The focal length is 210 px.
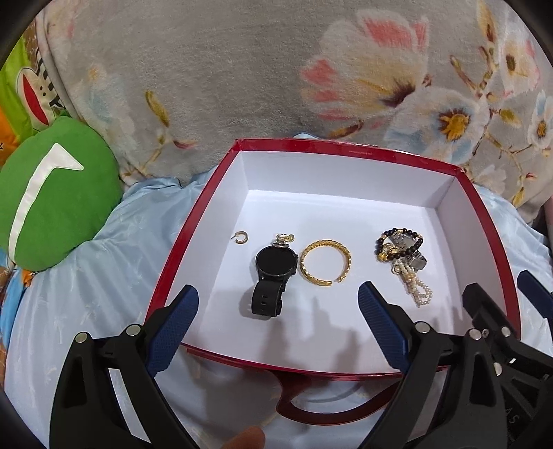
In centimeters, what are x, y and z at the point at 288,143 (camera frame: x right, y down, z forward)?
(1.5, -10.1, 25.5)

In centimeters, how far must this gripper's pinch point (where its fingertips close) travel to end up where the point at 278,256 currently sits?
10.0

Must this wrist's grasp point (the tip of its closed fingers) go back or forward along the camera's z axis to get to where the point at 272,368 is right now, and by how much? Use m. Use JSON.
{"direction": "back", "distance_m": 0.032}

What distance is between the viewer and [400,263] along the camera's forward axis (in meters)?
0.218

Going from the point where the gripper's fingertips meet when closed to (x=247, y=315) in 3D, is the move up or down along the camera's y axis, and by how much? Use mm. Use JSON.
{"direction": "down", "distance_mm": 59}

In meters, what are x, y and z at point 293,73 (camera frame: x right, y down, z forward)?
(0.022, -0.193, 0.223)

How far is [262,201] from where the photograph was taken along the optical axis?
1.013ft

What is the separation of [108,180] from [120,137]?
92 mm

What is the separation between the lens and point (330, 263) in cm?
23.7

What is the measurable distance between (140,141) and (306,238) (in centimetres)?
32.8

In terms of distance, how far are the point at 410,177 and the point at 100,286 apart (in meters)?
0.469

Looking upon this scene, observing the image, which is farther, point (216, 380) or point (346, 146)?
point (346, 146)

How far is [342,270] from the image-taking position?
9.08 inches

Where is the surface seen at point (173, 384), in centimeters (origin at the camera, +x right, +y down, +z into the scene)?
(-10.3, 16.0, 14.8)

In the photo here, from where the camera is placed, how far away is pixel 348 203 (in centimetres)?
29.7

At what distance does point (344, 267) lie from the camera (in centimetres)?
23.2

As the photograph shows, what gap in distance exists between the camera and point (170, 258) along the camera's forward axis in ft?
0.492

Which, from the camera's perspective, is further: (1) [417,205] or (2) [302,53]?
(1) [417,205]

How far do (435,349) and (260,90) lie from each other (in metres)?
0.310

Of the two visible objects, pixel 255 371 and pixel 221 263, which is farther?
pixel 221 263

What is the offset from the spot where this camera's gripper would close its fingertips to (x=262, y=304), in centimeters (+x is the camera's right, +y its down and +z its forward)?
(-1.2, 3.8, 5.2)

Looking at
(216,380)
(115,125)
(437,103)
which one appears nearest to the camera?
(216,380)

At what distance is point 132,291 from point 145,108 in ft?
0.891

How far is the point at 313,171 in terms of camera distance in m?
0.280

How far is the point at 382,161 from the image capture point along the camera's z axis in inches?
9.65

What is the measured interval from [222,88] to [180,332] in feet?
0.935

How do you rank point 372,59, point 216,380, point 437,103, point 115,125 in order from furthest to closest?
point 115,125 > point 437,103 > point 372,59 > point 216,380
